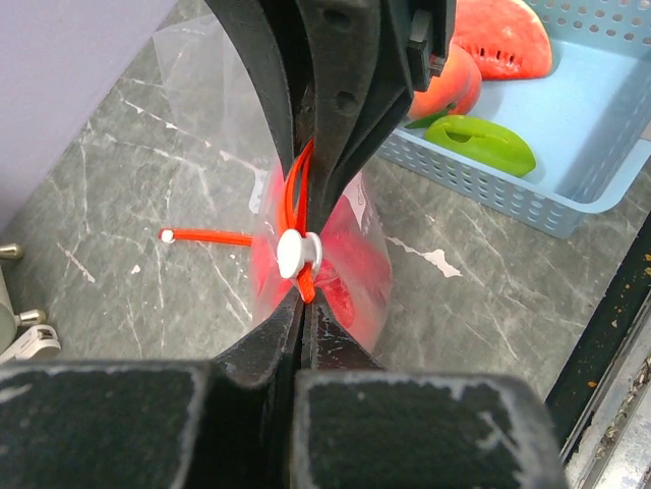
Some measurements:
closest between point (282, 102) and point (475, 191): point (282, 102)
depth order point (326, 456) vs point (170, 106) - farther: point (170, 106)
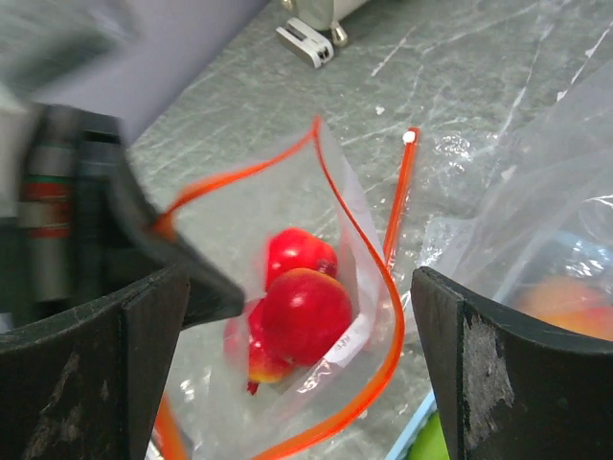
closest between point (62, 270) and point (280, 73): point (62, 270)
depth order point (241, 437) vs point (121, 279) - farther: point (241, 437)
